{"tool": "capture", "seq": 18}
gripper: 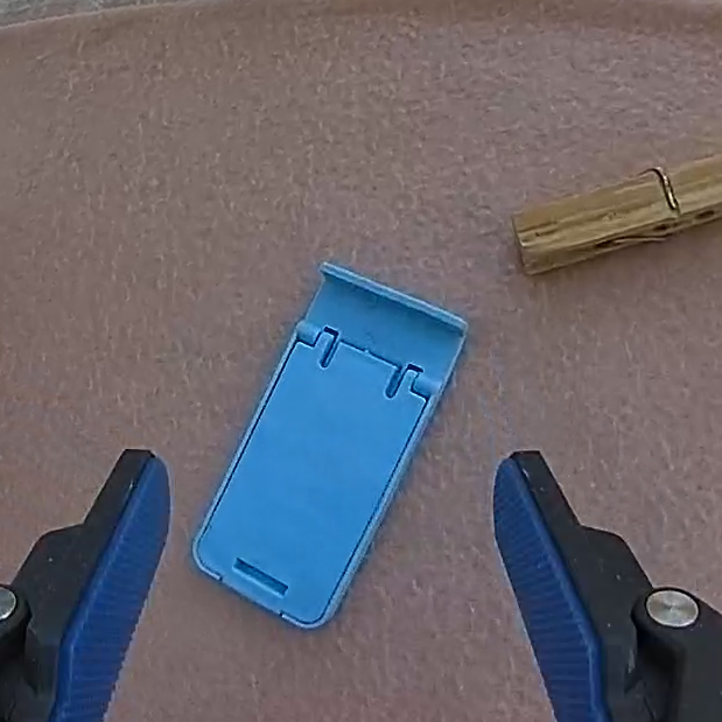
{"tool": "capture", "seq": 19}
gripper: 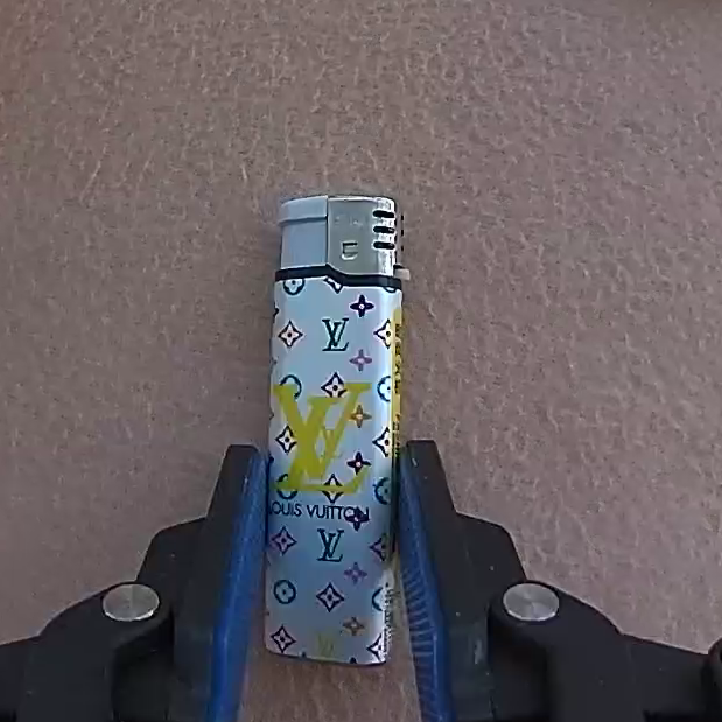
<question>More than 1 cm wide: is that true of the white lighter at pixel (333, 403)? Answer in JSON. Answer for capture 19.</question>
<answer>{"estimate": true}</answer>
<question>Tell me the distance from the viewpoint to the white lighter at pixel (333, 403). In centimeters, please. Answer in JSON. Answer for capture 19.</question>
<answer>{"estimate_cm": 11.7}</answer>
